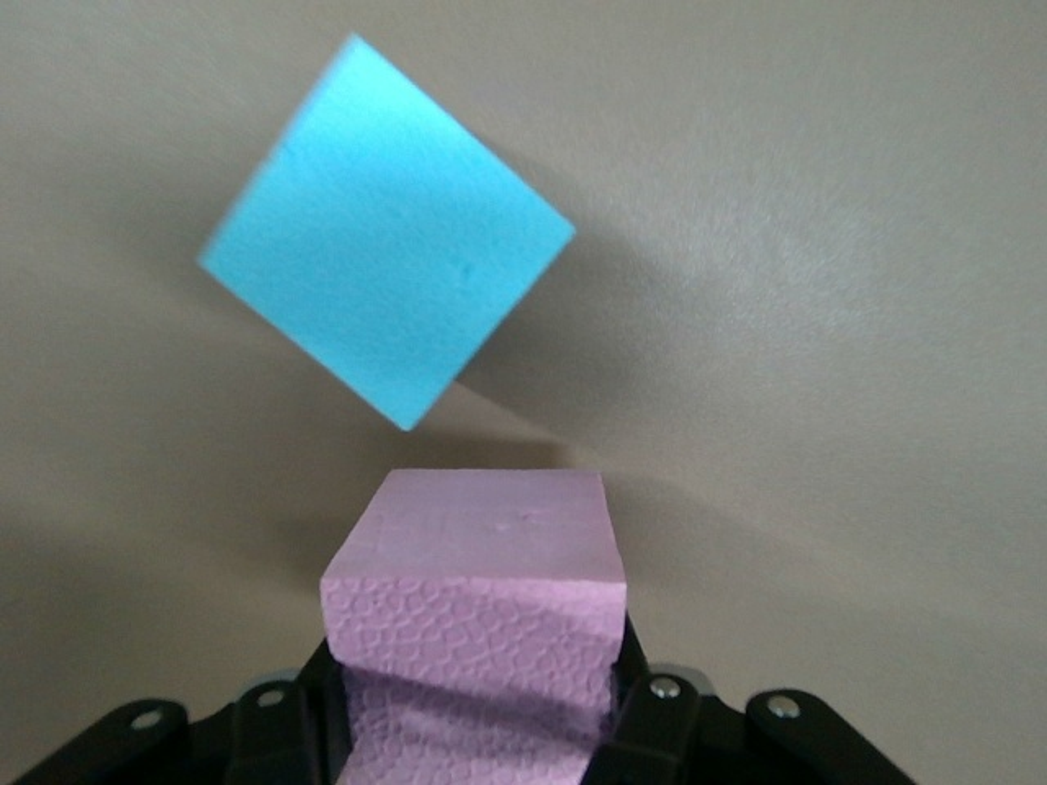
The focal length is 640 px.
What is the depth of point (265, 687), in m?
0.11
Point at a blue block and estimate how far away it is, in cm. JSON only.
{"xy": [380, 237], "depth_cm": 12.9}
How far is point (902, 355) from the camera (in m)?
0.19
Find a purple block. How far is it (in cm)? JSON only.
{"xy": [475, 587], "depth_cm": 12.1}
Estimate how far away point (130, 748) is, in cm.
9.7
